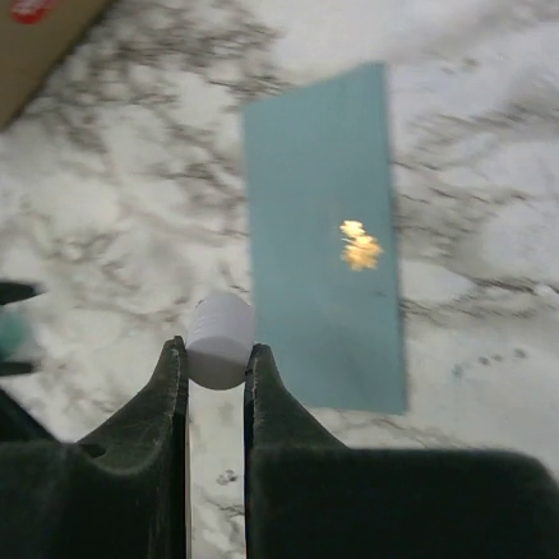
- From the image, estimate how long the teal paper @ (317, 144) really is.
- 22cm
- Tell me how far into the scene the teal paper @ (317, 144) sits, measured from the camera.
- 34cm
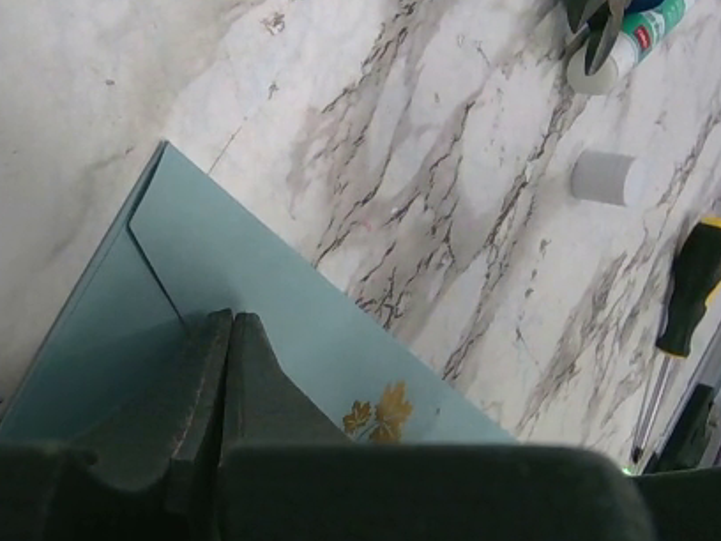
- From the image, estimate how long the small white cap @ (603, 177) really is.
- 3cm
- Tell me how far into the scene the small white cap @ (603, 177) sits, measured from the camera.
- 27cm
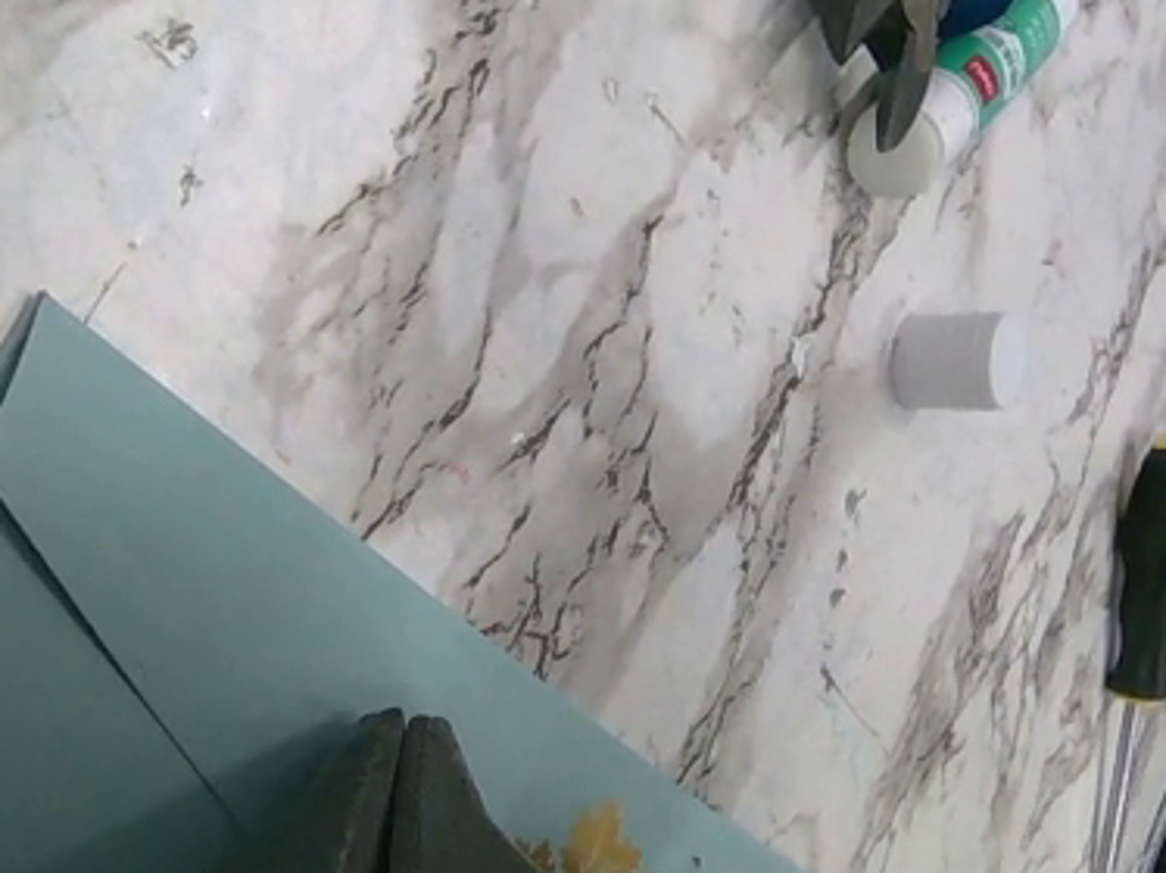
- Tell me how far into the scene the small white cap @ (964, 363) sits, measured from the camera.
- 24cm
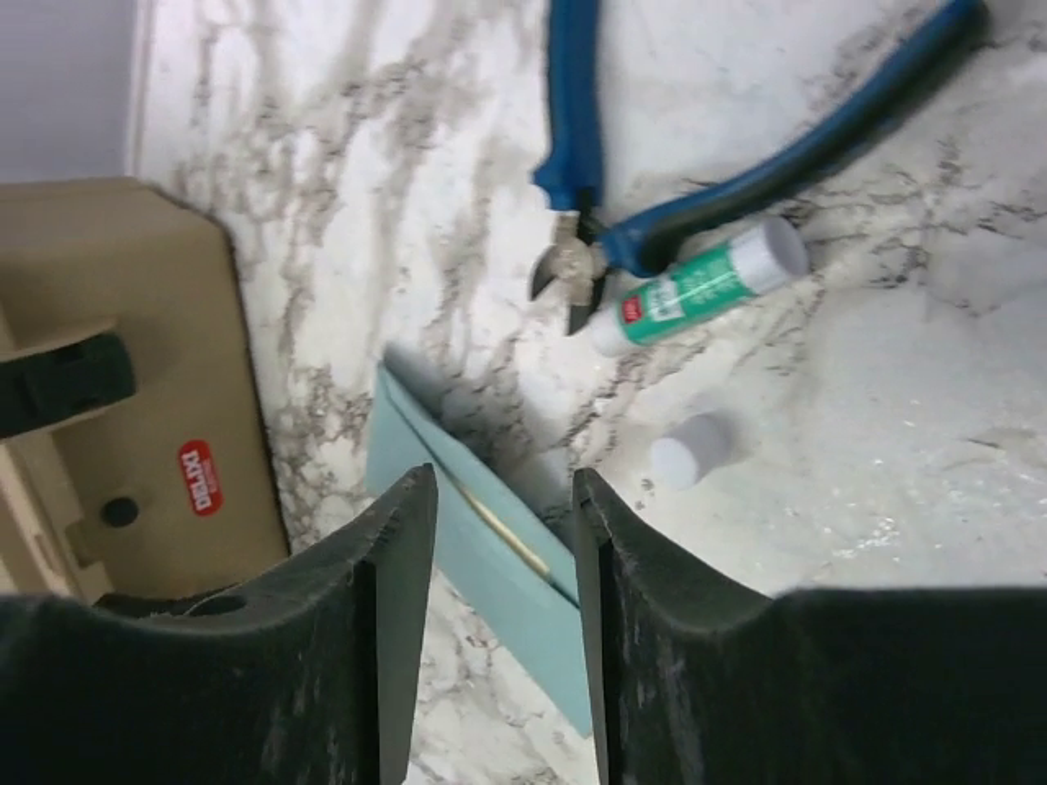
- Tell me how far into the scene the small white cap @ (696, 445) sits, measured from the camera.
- 21cm
